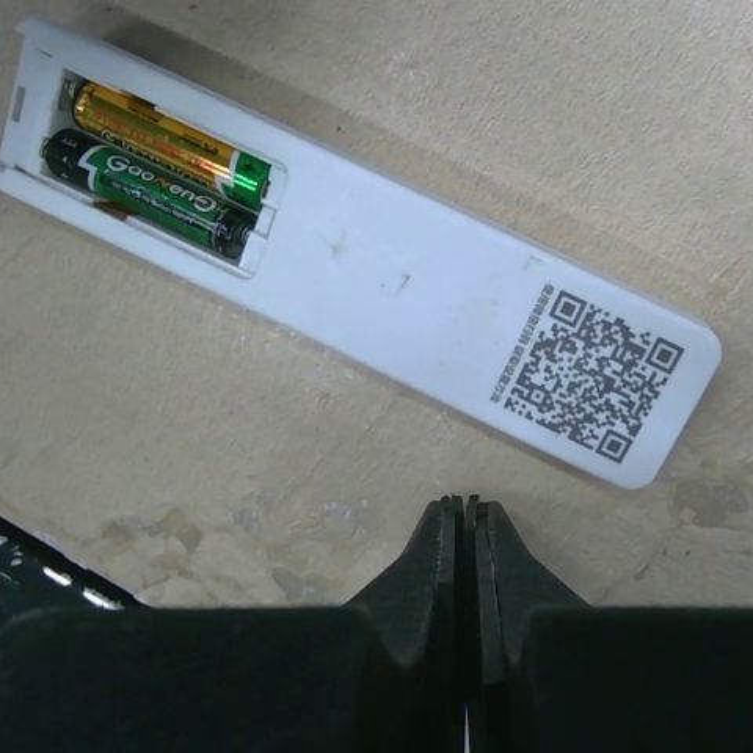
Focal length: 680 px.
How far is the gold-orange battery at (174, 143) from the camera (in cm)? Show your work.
True size ≈ 4.5 cm
Opposite edges: (68, 94), (266, 186)
Size in pixels = √((266 − 68)² + (186 − 94)²) = 218 px
Depth = focal length × true size ÷ size in pixels = 680 × 4.5 ÷ 218 = 14.0 cm
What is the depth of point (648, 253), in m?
0.141
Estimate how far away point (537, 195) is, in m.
0.142
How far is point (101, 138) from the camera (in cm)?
13.6
